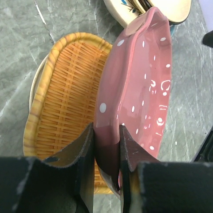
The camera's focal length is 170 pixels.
The tan-orange woven-look plate near (x=64, y=98) and the point at (x=135, y=160) are one hundred fifty millimetres apart.
Seen from the camera, the point at (x=172, y=125) lies at a depth of three hundred eighty millimetres.
Between the point at (x=80, y=97) and the point at (x=112, y=96), the one lying at greater depth is the point at (x=80, y=97).
Of the pair the point at (x=44, y=41) and the point at (x=134, y=149), the one farther out is the point at (x=44, y=41).
The camera sees the tan-orange woven-look plate near (x=64, y=98) at a depth of two hundred seven millimetres.
In terms of distance to the camera, between the point at (x=34, y=95) and the point at (x=135, y=160) the larger belongs to the point at (x=34, y=95).
Between the point at (x=80, y=97) and the point at (x=134, y=149), the distance is one hundred forty-seven millimetres.
